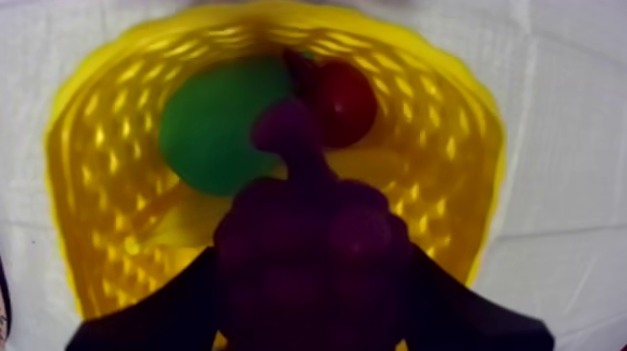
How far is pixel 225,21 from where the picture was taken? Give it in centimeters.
Roughly 11.6 cm
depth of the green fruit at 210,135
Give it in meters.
Roughly 0.162 m
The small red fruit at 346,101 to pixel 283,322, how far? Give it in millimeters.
Roughly 118 mm
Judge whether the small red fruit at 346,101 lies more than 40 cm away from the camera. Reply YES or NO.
NO
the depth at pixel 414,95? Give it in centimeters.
Roughly 17.5 cm
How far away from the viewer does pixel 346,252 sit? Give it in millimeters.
Roughly 97 mm
